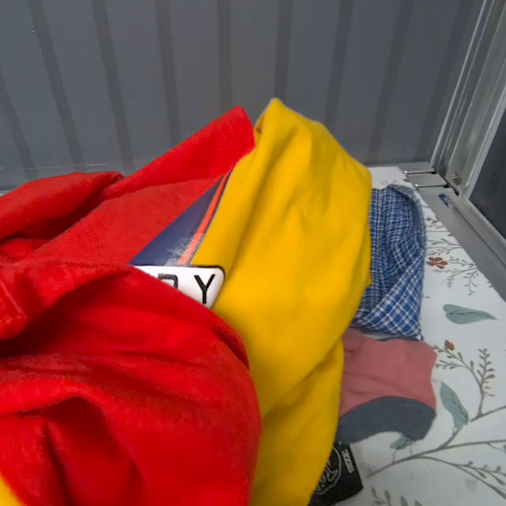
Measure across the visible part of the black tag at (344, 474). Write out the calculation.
Actual size ≈ 2.4 cm
Edges: (333, 504), (352, 454)
Size in the image = √((352 - 333)² + (504 - 454)²) = 53 px
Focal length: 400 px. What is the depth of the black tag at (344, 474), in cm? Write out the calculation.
Distance = focal length · actual size / size in the image = 400 · 2.4 / 53 = 18.1 cm
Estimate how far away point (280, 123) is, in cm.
15.7
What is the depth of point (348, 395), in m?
0.188
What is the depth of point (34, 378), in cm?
10.0
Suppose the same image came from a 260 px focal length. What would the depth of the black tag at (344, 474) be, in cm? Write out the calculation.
Distance = focal length · actual size / size in the image = 260 · 2.4 / 53 = 11.8 cm
